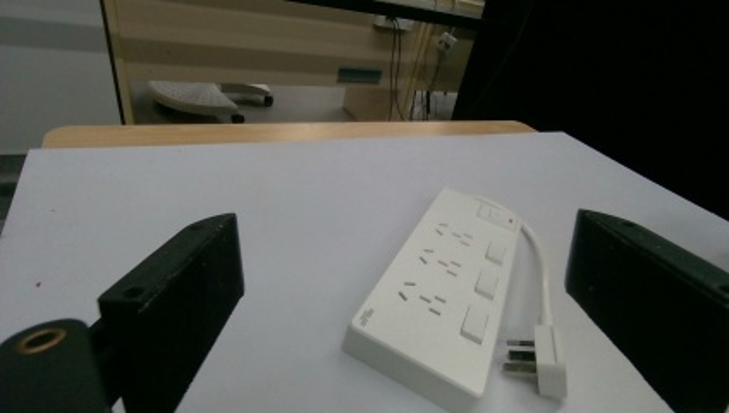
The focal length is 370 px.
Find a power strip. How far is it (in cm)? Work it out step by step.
Location: (423, 326)
Opposite edges: (395, 262), (499, 322)
Size in the image = √((499 − 395)² + (322 − 262)²) = 120 px
Actual size ≈ 8.1 cm
Depth = focal length × actual size ÷ size in the image = 370 × 8.1 ÷ 120 = 25.0 cm
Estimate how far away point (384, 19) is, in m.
1.44
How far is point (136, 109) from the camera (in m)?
1.63
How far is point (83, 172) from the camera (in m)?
0.32
